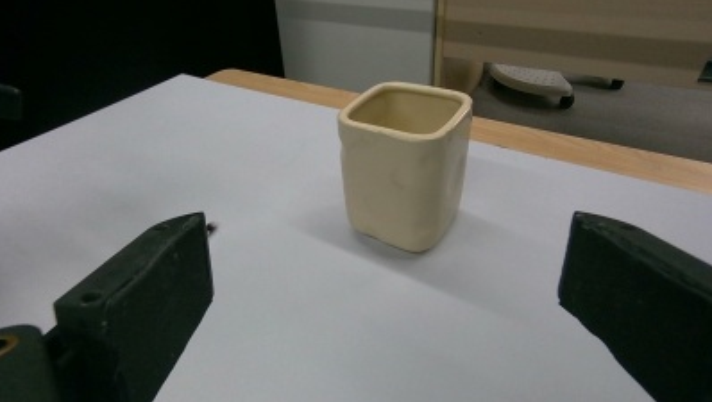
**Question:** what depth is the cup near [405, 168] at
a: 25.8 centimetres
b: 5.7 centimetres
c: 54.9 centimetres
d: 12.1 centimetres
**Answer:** a: 25.8 centimetres

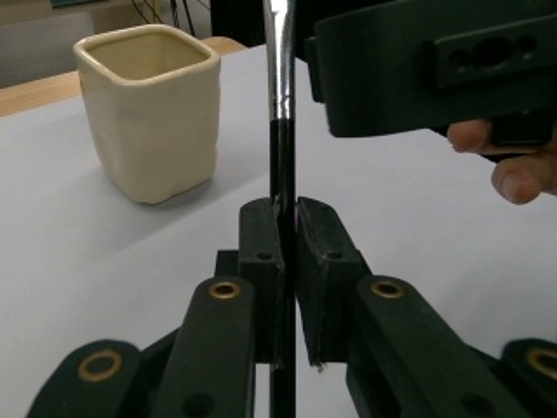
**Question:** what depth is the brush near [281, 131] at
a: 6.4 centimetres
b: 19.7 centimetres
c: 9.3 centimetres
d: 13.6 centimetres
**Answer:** c: 9.3 centimetres

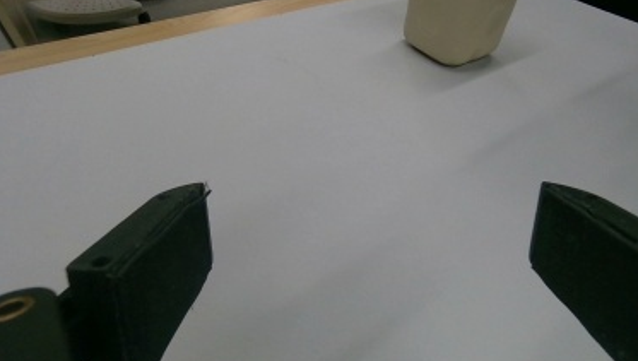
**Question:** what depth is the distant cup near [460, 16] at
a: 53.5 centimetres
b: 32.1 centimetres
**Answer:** b: 32.1 centimetres

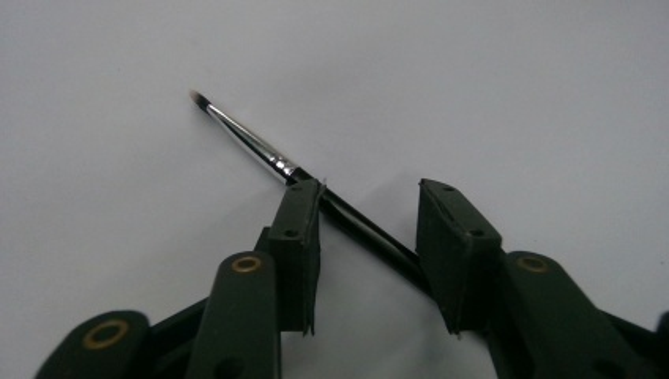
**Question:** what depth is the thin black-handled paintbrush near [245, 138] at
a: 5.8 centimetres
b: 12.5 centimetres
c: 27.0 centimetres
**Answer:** b: 12.5 centimetres

